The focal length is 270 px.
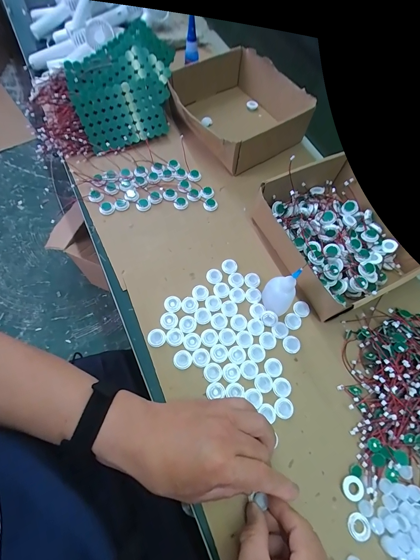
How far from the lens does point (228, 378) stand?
1.099 ft

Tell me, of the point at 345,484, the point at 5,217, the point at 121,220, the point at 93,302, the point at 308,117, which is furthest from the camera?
the point at 5,217

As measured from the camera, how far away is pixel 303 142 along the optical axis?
520 mm

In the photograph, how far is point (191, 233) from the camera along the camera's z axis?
16.52 inches

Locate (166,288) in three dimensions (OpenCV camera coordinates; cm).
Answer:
(-6.1, 1.2, 37.8)

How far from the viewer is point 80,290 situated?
3.687ft

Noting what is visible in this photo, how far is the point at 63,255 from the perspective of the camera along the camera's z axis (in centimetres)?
119.4

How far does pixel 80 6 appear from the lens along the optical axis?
1.935 ft

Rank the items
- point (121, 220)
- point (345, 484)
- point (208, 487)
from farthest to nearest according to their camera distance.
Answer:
point (121, 220) → point (345, 484) → point (208, 487)

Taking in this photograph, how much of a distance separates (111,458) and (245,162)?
0.450 meters

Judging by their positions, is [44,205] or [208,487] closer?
[208,487]

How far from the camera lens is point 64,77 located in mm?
453

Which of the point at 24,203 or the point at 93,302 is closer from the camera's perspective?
the point at 93,302

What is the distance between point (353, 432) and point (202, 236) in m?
0.324

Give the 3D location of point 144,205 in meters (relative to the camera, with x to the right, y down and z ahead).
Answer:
(-0.106, -0.119, 0.432)

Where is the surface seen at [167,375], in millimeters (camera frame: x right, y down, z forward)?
(-52, 118, 332)

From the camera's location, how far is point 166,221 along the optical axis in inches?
16.74

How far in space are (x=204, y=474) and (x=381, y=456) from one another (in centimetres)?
21.7

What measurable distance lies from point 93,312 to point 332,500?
3.309 ft

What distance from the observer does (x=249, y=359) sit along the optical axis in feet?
1.138

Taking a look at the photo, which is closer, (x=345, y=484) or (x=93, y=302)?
(x=345, y=484)

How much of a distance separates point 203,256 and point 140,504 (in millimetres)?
326

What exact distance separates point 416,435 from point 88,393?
368mm
